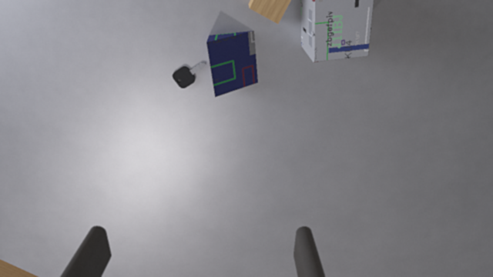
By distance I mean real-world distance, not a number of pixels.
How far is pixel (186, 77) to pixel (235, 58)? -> About 2.4 inches
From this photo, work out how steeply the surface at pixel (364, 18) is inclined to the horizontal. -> About 0 degrees
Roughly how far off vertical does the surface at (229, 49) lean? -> About 57 degrees
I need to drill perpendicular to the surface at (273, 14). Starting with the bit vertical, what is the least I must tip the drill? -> About 0 degrees
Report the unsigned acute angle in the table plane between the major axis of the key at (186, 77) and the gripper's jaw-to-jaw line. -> About 33 degrees
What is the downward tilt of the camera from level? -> About 59 degrees
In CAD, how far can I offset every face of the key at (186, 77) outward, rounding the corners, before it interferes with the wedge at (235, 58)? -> About 0.3 inches
